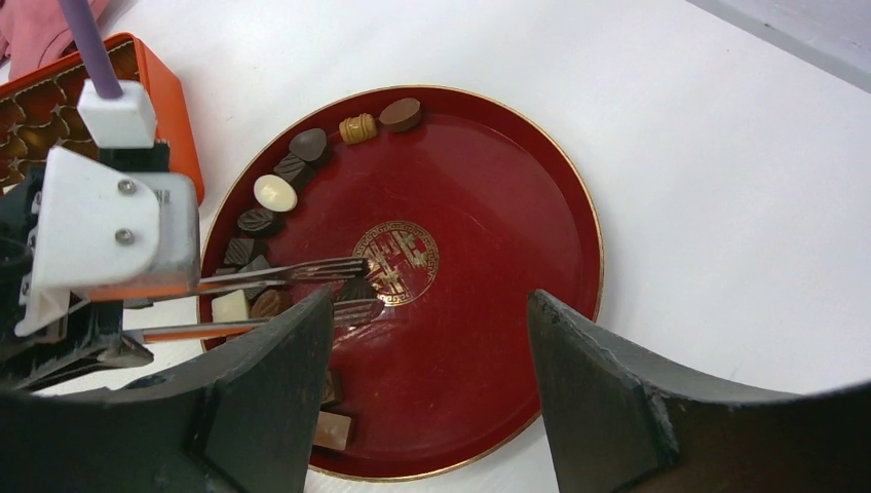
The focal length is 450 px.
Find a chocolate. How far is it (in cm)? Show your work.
Position in the image: (401, 117)
Endpoints: (384, 125), (420, 106)
Size in pixels = sqrt((420 - 384)^2 + (125 - 106)^2) = 41 px
Physical size: about 3.5 cm
Distance from the camera = focal length * physical size / size in pixels = 450 * 3.5 / 41 = 38.4 cm
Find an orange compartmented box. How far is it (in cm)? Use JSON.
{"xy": [40, 120], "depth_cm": 42.7}
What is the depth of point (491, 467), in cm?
28.4
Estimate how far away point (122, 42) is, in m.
0.420
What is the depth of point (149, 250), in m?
0.148
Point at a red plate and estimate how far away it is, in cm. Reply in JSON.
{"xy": [452, 199], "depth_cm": 35.4}
